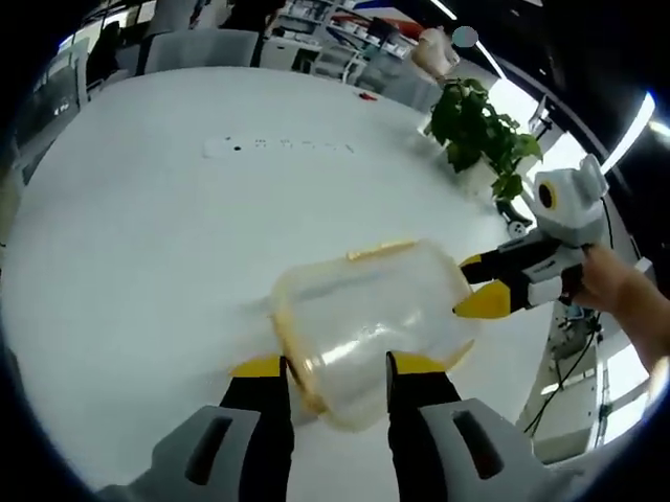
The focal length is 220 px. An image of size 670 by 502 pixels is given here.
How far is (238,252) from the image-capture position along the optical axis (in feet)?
0.668

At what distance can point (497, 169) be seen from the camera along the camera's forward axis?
44.6 centimetres

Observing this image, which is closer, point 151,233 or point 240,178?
point 151,233

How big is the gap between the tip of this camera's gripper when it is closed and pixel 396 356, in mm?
38

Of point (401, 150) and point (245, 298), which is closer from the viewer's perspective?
point (245, 298)

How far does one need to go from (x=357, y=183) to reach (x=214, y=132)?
0.260 meters

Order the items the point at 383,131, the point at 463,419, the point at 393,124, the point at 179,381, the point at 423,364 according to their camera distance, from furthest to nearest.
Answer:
the point at 393,124 → the point at 383,131 → the point at 179,381 → the point at 423,364 → the point at 463,419

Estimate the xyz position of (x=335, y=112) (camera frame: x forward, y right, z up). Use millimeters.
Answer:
(497, -13, 364)

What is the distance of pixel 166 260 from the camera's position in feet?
0.542

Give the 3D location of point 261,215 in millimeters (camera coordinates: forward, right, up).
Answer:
(238, -89, 41)

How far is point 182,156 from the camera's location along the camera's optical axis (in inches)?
9.29

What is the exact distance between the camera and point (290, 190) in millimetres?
276

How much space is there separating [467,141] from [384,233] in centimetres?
39.1

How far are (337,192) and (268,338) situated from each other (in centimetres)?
21.7

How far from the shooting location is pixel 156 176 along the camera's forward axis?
0.202 meters

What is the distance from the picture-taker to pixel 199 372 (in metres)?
0.131

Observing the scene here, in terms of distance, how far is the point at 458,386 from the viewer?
0.697ft

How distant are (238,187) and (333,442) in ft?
0.959

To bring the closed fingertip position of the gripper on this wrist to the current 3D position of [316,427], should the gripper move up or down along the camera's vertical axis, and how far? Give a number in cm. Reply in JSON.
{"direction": "down", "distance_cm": 9.7}

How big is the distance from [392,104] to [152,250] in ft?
3.472

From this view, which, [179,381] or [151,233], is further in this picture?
[151,233]

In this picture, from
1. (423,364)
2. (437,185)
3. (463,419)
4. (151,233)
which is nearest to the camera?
(463,419)

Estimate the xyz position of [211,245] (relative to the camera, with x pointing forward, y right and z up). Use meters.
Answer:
(0.195, -0.128, 0.007)

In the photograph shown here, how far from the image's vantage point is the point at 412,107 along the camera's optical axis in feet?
3.380

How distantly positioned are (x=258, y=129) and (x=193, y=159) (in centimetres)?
14.1

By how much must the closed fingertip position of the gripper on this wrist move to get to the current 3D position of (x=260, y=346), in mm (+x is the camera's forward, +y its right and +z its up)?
(42, -65, -29)

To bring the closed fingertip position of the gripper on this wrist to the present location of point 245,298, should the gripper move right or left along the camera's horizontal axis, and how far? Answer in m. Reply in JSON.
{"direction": "left", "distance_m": 0.083}
